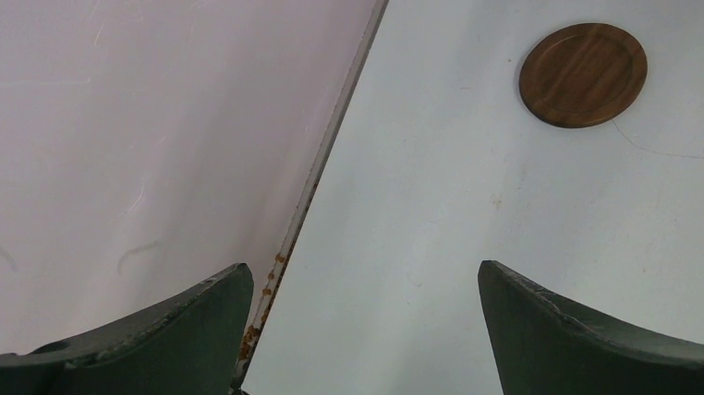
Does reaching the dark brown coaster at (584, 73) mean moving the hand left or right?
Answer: right
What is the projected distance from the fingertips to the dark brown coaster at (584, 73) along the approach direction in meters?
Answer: approximately 0.206 meters
